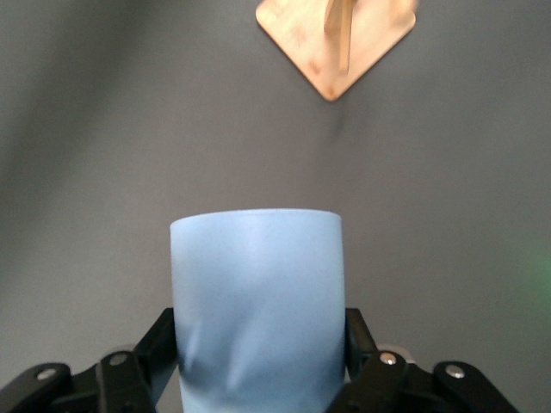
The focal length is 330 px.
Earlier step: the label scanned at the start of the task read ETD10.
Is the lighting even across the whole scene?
No, the grey surface has darker, shadowed areas and lighter ones.
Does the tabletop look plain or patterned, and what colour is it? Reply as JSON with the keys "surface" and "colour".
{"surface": "plain", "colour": "grey"}
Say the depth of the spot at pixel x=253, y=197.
20.8 inches
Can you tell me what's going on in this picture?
A black gripper is around a light blue cup above a plain grey surface, with part of a wooden object visible at the top.
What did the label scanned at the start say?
It read ETD10.
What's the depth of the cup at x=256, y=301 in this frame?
4.3 inches
